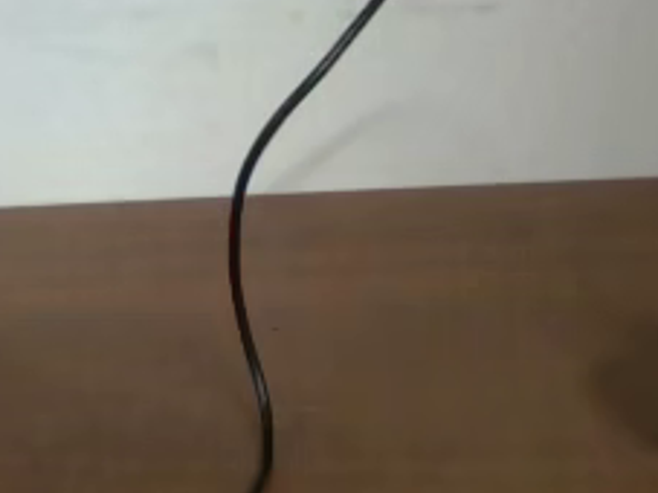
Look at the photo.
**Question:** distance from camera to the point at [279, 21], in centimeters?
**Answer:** 58.0 centimeters

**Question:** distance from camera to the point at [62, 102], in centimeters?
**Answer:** 60.1 centimeters

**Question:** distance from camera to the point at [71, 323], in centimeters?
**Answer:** 48.5 centimeters

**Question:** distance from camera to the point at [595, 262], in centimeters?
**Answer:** 52.2 centimeters

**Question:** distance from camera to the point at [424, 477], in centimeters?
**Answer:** 37.0 centimeters

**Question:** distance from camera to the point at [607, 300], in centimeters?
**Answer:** 48.7 centimeters

